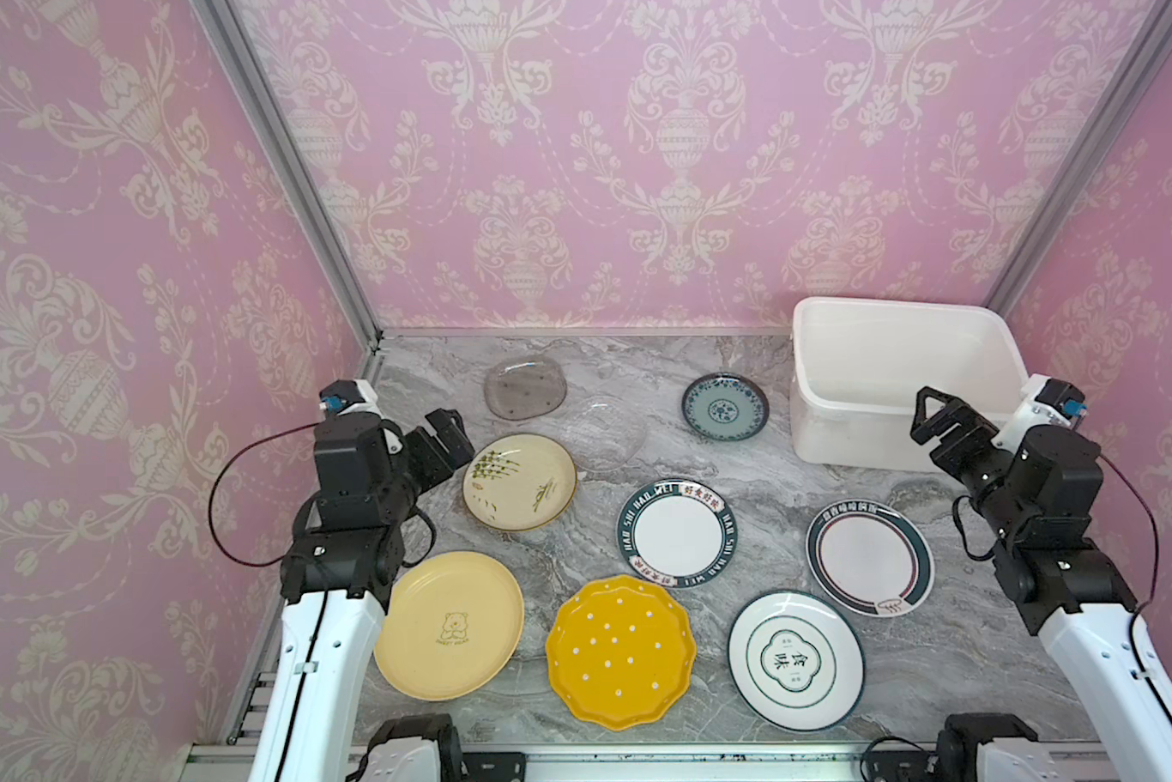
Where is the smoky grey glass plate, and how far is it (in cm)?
(519, 389), 115.1 cm
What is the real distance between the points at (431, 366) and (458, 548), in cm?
38.7
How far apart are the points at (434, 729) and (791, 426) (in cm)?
70.8
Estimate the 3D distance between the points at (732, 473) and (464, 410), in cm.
47.9
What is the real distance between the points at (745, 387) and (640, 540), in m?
0.35
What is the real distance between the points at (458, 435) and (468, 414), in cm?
43.6
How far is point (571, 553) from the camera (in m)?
0.95
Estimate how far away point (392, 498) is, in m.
0.61
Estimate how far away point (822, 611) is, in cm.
87.8
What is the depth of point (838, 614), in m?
0.87
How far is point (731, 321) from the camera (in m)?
1.26
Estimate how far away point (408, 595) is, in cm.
89.1
